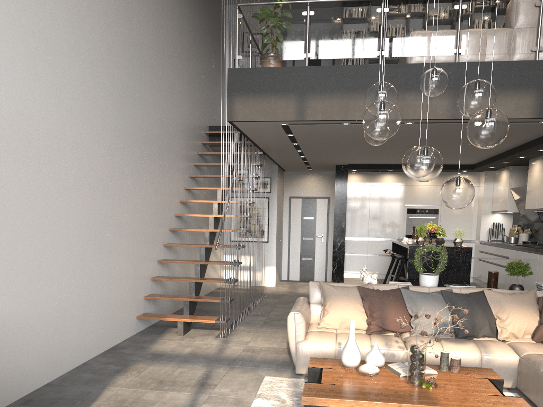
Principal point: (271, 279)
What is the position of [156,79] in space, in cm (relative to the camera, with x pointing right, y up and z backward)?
(-157, 273, -635)

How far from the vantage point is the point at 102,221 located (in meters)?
5.04

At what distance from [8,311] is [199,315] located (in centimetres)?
370

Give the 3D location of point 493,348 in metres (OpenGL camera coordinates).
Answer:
(2.02, -0.63, -4.22)

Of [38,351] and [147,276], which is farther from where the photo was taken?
[147,276]

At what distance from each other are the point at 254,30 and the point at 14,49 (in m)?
2.79

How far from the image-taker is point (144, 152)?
6043mm

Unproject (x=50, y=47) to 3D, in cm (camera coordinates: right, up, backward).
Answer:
(-192, 202, -404)

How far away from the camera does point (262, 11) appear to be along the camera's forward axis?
5.38 m

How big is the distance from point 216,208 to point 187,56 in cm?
256

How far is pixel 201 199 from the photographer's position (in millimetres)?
8583

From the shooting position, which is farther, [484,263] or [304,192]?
[304,192]

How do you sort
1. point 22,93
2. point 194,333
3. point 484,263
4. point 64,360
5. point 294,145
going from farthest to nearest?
point 484,263
point 294,145
point 194,333
point 64,360
point 22,93

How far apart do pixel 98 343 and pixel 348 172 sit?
22.2ft

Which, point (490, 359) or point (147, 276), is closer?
point (490, 359)

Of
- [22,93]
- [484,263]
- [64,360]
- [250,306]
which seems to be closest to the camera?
[22,93]

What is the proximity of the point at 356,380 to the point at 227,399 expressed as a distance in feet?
3.76

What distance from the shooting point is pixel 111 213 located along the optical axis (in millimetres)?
5222

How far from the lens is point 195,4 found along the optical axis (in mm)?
7864

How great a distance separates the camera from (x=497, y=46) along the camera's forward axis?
5.07 meters

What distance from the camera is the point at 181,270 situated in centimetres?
765

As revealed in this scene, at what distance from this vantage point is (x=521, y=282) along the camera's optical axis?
7.24m

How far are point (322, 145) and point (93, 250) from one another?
3938mm
